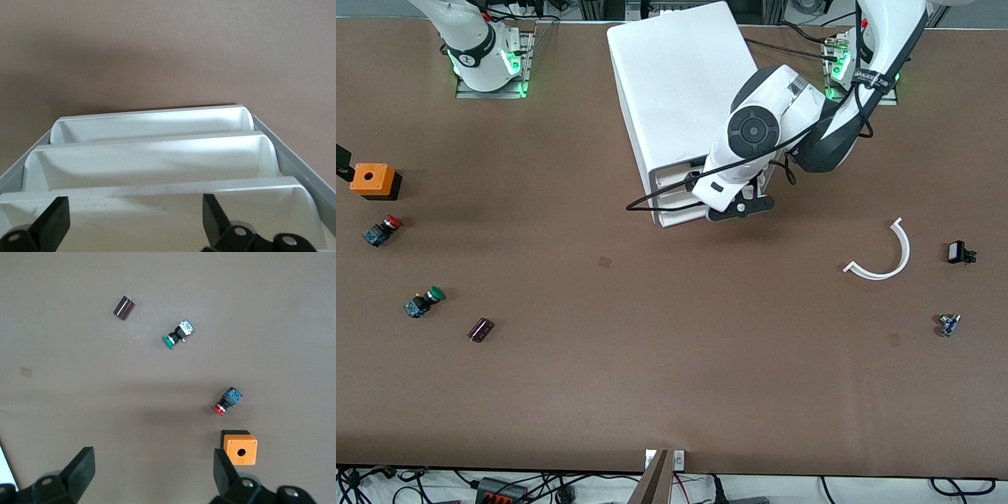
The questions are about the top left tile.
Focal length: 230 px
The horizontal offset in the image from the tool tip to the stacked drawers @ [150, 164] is 9mm right.
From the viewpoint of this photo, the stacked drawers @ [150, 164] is 249mm away.
